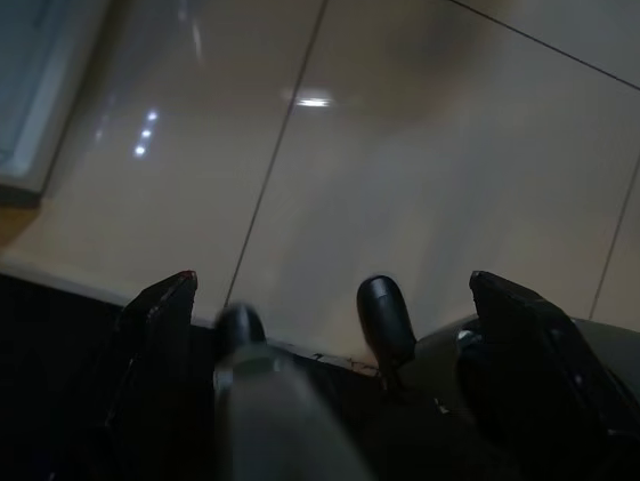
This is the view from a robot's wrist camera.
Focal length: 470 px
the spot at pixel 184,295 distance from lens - 4.0 inches.
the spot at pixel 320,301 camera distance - 24.8 inches.
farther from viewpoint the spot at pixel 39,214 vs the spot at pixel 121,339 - The spot at pixel 39,214.
